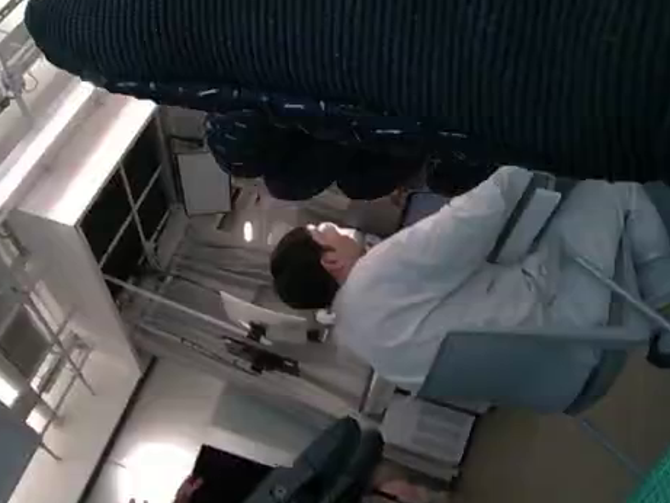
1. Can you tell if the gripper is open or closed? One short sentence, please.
No, I can't clearly make out the gripper's jaws here, so I can't say whether it is open or closed.
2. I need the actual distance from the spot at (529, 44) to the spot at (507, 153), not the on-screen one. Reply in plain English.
Straight line: 13 mm.
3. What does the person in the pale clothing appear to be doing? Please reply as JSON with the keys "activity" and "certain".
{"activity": "sitting in a chair, facing away from the camera, with the exact task not clear", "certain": false}
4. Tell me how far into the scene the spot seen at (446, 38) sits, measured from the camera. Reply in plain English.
Depth: 68 mm.
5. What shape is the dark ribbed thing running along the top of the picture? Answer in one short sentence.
It is long and rounded, like a thick tube or sleeve.
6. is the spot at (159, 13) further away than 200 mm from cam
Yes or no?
no
